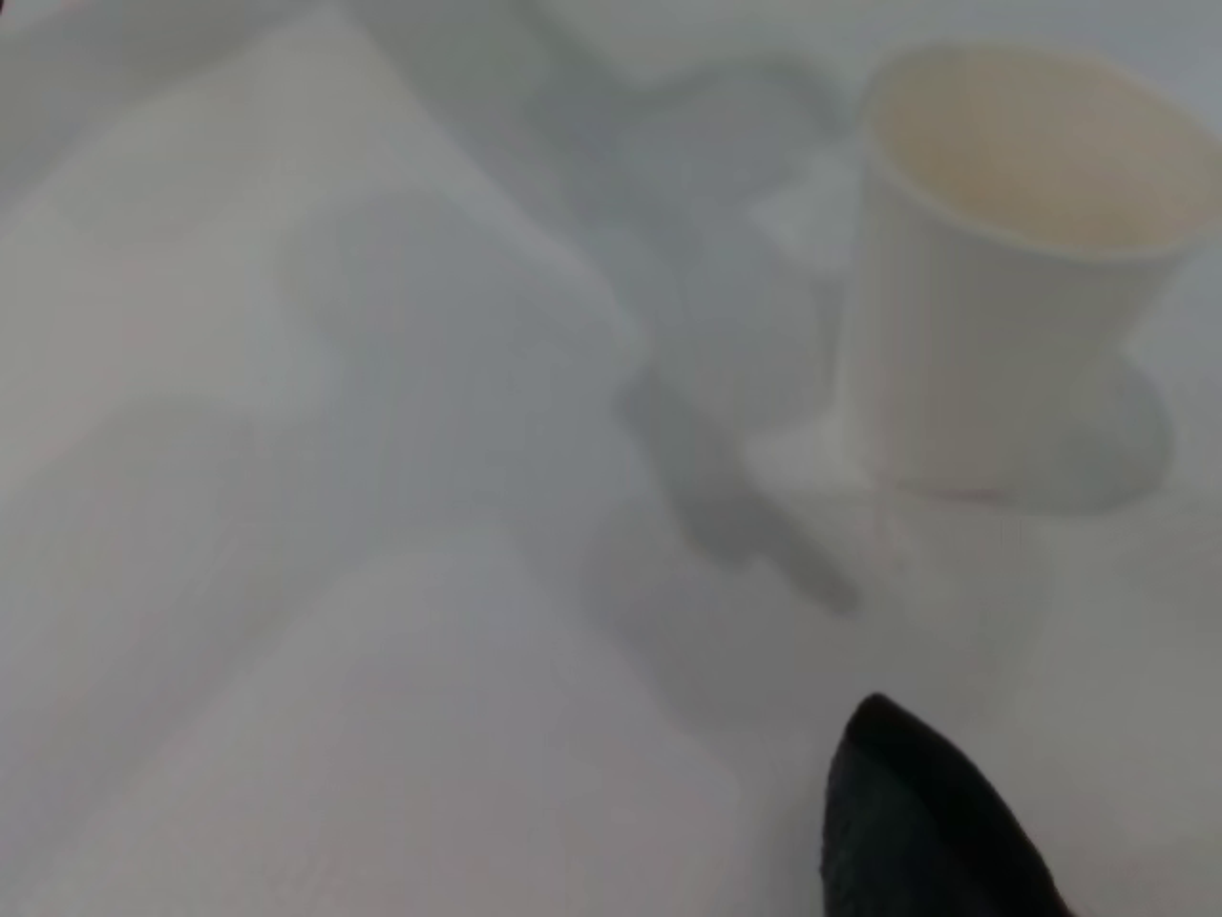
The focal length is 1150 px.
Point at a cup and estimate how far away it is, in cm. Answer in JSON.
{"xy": [1003, 268], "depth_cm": 21.6}
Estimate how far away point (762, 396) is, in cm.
29.1
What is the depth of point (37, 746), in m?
0.221
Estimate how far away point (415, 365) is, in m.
0.290
